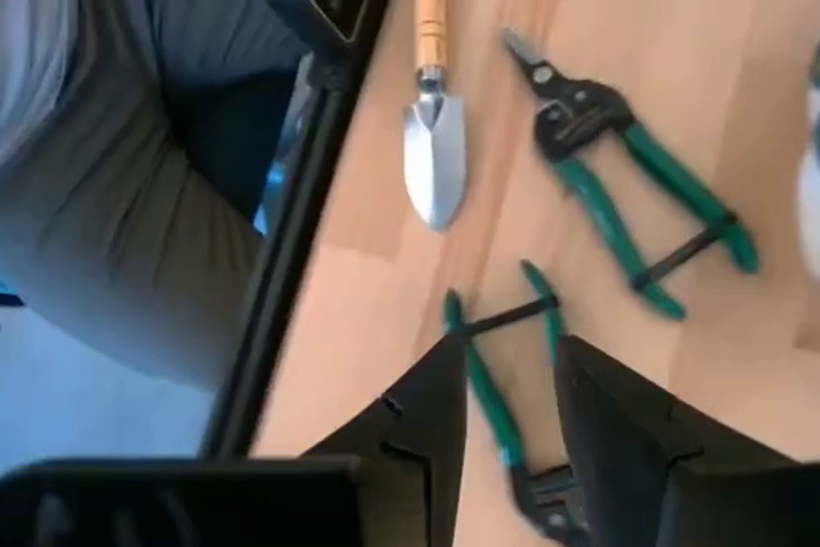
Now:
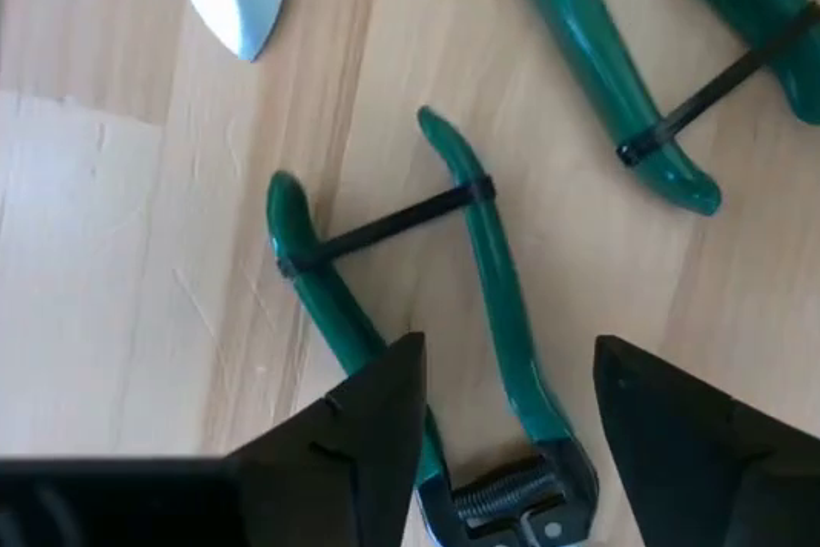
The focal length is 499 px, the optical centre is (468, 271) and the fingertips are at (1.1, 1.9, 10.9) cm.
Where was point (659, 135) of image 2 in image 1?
[651, 277]
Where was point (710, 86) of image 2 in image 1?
[681, 251]
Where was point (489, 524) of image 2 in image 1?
[549, 502]
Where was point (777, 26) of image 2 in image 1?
[714, 221]
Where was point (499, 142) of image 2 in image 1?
[567, 278]
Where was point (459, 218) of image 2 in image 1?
[542, 319]
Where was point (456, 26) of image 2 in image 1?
[545, 218]
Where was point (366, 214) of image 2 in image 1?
[492, 312]
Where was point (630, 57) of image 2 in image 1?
[627, 232]
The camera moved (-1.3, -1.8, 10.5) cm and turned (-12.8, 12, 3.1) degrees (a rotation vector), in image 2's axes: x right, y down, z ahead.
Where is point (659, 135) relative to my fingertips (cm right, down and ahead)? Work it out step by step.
Same point in image 1: (651, 277)
Lens distortion: small
With the camera's turn undone = (651, 277) rotated by (12.8, -12, -3.1) degrees = (539, 159)
Disparity in x = 539 − 659 = -120 px
Pixels from centre = 539 − 468 = 71 px
Depth = (focal length × move right − pixels from centre × move ahead) ÷ disparity = (499 × (-1.3) − 71 × 10.5) ÷ (-120) = (-648.7 − 745.5) ÷ (-120) = -1394.2 ÷ (-120) = 11.6 cm
Right of the camera = (x − centre x) × depth ÷ focal length = (659 − 468) × 11.6 ÷ 499 = 4.4 cm
Down from the camera = (y − centre y) × depth ÷ focal length = (135 − 271) × 11.6 ÷ 499 = -3.2 cm
From the fingertips = (right, down, depth) − fingertips = (4.4, -3.2, 11.6) − (1.1, 1.9, 10.9) = (3.3, -5.1, 0.7) cm
Between the fingers? no
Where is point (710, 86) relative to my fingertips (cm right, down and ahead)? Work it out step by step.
Same point in image 1: (681, 251)
Lens distortion: small
With the camera's turn undone = (681, 251) rotated by (12.8, -12, -3.1) degrees = (567, 132)
Disparity in x = 567 − 710 = -143 px
Pixels from centre = 567 − 468 = 99 px
Depth = (focal length × move right − pixels from centre × move ahead) ÷ disparity = (499 × (-1.3) − 99 × 10.5) ÷ (-143) = (-648.7 − 1039.5) ÷ (-143) = -1688.2 ÷ (-143) = 11.8 cm
Right of the camera = (x − centre x) × depth ÷ focal length = (710 − 468) × 11.8 ÷ 499 = 5.7 cm
Down from the camera = (y − centre y) × depth ÷ focal length = (86 − 271) × 11.8 ÷ 499 = -4.4 cm
From the fingertips = (right, down, depth) − fingertips = (5.7, -4.4, 11.8) − (1.1, 1.9, 10.9) = (4.6, -6.3, 0.9) cm
Between the fingers? no
